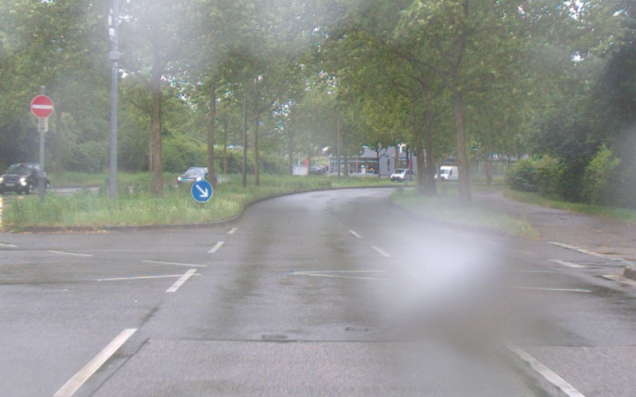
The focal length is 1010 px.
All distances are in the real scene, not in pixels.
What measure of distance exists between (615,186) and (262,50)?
19.0m

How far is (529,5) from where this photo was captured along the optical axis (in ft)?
112

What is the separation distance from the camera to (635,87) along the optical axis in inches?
1457

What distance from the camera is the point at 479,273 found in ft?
49.9

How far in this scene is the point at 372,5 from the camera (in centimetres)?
3679

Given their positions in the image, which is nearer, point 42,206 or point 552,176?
point 42,206

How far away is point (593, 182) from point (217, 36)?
80.7 feet

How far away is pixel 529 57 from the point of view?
34333 mm

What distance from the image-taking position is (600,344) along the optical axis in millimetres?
9068

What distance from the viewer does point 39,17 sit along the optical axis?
3452 centimetres

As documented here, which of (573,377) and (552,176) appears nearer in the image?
(573,377)

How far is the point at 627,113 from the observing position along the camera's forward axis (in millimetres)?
40318

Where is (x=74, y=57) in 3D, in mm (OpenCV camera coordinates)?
(-8301, -4608, 34610)

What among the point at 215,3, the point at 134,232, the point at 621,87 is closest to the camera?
the point at 134,232

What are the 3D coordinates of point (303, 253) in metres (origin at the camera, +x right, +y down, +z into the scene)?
(-0.26, 0.95, 18.26)

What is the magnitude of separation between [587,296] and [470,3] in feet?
75.6

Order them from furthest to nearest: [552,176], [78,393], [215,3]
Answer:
[552,176]
[215,3]
[78,393]

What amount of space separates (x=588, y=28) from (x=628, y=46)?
4.09m

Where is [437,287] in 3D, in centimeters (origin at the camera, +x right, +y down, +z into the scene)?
(157, 112, 1333)

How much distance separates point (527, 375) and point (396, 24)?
3084 cm

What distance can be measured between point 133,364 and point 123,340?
1.01 metres

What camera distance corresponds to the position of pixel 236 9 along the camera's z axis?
38.7 meters
